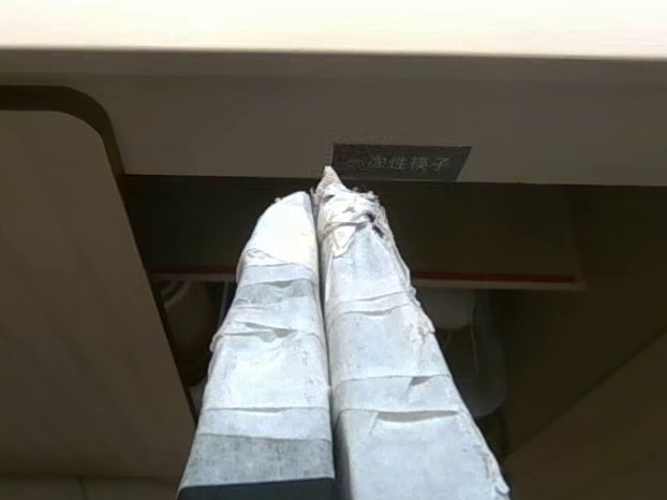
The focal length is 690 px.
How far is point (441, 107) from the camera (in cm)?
31.3
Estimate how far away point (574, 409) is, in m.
0.719
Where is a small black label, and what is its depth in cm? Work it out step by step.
Pixel: (401, 162)
Edges: (330, 162), (464, 164)
Size in the image = sqrt((464 - 330)**2 + (164 - 162)**2) = 134 px
Real size ~ 7.0 cm
Distance = focal length * real size / size in the image = 690 * 7.0 / 134 = 36.0 cm
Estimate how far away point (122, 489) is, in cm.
111.1
